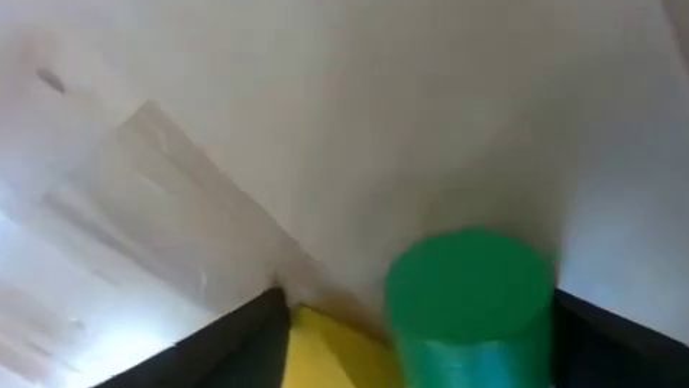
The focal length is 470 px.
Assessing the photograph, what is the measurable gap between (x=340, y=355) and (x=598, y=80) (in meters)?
0.073

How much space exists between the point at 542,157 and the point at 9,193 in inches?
3.92

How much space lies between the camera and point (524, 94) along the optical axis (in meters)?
0.080

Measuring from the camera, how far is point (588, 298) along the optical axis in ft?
0.334

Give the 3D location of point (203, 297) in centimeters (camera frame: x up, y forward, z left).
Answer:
(-2.3, 10.3, 3.1)

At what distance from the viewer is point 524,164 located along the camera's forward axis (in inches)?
3.39

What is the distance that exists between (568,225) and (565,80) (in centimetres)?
3.0

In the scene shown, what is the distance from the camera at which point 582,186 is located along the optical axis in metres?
0.088

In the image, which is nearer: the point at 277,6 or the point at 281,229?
the point at 277,6

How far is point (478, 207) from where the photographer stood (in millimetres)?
91

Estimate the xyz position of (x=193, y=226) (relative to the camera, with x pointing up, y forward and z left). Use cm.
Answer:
(-0.7, 9.4, 3.0)

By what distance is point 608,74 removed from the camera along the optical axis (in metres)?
0.078

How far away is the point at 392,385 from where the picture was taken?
103 millimetres

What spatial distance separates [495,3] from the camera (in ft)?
0.239

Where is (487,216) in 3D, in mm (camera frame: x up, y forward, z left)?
(-4, 92, -28)

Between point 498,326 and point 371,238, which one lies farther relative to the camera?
point 371,238

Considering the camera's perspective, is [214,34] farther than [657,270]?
No

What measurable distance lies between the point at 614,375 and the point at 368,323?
0.051 meters

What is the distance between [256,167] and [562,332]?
68 millimetres

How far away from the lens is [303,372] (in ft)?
0.335
